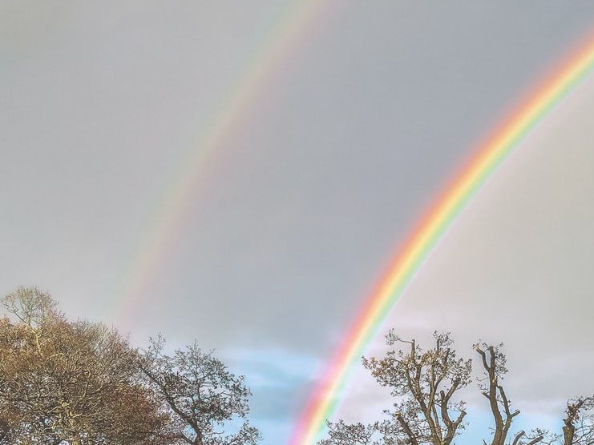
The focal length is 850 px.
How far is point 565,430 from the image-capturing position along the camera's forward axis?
33.7 metres

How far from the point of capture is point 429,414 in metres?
32.9

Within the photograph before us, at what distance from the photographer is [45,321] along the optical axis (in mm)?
44116

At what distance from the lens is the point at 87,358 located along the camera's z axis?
34.8m

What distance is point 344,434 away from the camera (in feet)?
108

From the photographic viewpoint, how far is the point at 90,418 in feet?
108

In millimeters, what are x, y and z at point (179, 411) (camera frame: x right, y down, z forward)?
(-4798, 7885, 35098)

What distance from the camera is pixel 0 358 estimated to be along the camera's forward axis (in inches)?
1397

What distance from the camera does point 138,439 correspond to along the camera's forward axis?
3333cm

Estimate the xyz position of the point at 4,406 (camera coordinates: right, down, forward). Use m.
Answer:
(-11.25, 7.22, 33.72)

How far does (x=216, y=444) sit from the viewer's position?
3539cm
